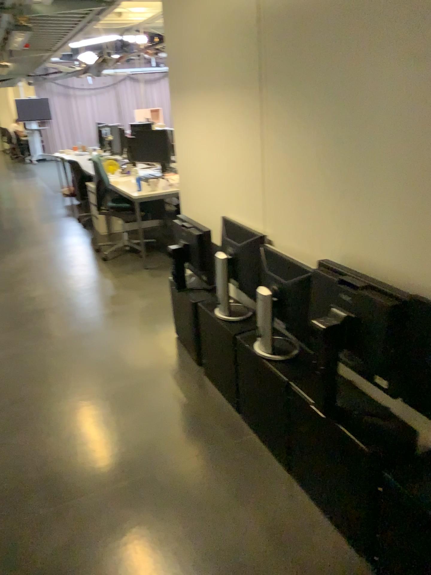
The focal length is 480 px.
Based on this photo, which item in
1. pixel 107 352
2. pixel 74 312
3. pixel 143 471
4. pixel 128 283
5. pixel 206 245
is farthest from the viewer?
pixel 128 283

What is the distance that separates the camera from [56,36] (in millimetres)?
4051

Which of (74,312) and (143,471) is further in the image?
(74,312)

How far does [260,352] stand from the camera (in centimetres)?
211

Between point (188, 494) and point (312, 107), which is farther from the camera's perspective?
point (188, 494)

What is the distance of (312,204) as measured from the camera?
1833mm

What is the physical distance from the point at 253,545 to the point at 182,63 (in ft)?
7.74

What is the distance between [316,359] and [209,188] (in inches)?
52.9

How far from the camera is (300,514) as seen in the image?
1843 millimetres

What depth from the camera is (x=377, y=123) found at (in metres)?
1.43

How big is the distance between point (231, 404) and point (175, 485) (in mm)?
577

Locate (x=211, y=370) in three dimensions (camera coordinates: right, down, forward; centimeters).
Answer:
(-2, 49, 264)

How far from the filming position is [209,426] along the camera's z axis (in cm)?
238

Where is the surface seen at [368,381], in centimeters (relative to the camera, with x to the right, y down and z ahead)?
(53, 34, 163)

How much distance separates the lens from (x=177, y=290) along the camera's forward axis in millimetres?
2939

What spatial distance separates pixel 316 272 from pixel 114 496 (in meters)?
1.24

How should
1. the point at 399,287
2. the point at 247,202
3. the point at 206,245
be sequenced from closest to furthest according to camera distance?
the point at 399,287, the point at 247,202, the point at 206,245

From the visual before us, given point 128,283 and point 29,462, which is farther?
point 128,283

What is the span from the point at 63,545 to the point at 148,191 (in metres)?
3.62

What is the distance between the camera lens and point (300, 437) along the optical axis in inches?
74.2

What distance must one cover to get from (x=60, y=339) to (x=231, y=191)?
1.75 meters

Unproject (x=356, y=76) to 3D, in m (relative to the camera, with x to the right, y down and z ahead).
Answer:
(0.44, -0.63, 1.47)

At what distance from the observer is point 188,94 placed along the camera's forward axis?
263 centimetres
